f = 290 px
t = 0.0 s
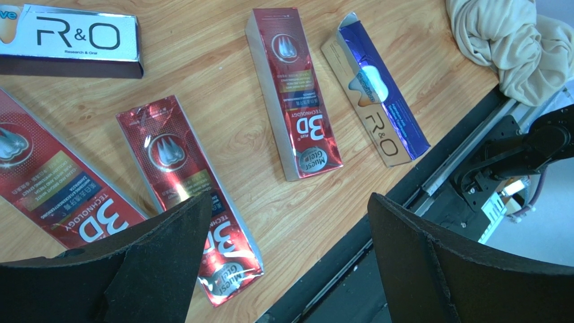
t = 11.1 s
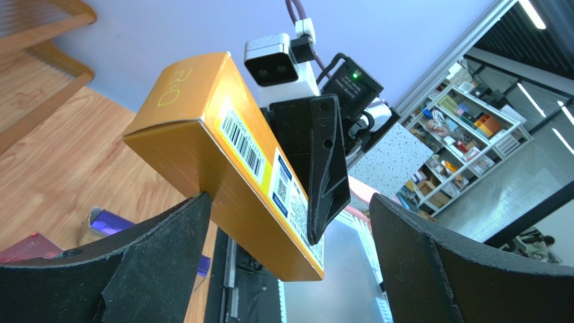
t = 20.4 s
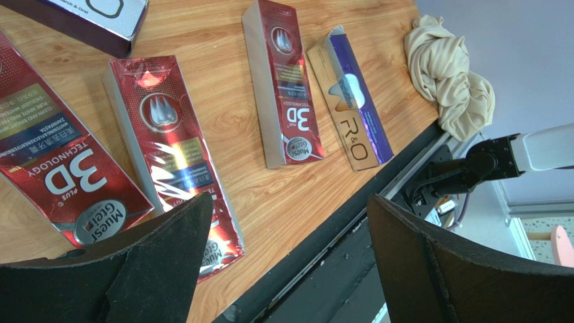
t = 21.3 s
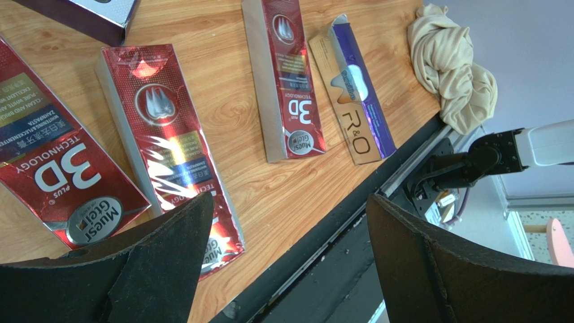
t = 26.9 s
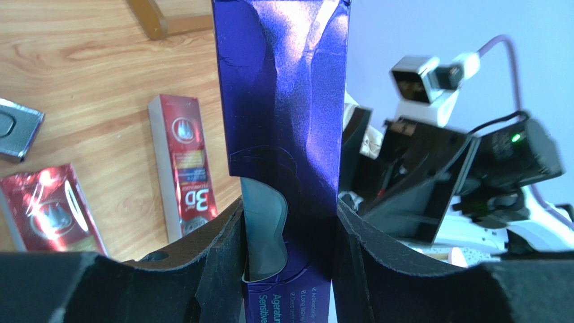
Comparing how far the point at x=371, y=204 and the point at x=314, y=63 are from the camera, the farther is the point at x=371, y=204.
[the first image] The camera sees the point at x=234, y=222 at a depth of 28 centimeters.
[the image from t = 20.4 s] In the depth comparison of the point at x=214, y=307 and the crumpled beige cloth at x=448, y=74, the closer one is the point at x=214, y=307.
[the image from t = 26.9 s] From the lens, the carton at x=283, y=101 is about 9 centimeters away.
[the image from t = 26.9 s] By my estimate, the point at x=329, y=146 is 10 centimeters from the camera.
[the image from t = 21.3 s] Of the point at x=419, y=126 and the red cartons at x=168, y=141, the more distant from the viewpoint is the point at x=419, y=126.
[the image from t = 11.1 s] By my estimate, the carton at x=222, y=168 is 13 centimeters from the camera.
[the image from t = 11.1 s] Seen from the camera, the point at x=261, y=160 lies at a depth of 16 centimeters.
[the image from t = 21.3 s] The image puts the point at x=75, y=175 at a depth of 20 centimeters.
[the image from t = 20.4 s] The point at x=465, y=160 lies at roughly 48 centimeters from the camera.
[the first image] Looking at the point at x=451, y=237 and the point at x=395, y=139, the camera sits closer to the point at x=451, y=237.
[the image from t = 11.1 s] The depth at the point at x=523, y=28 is 357 centimeters.
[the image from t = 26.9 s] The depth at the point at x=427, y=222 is 24 centimeters.
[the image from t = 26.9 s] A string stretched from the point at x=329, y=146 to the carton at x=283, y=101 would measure 2 centimeters.
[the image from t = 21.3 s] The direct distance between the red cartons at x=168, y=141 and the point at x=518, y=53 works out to 73 centimeters.
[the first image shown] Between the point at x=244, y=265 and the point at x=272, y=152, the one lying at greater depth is the point at x=272, y=152.
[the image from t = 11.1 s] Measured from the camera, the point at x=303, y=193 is 22 centimeters away.
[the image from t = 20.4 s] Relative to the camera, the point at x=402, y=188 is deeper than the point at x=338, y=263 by 11 centimeters.
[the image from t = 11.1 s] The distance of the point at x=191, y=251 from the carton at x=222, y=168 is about 4 centimeters.
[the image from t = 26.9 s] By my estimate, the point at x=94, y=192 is 33 centimeters from the camera.
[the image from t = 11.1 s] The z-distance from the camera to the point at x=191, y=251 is 12 centimeters.
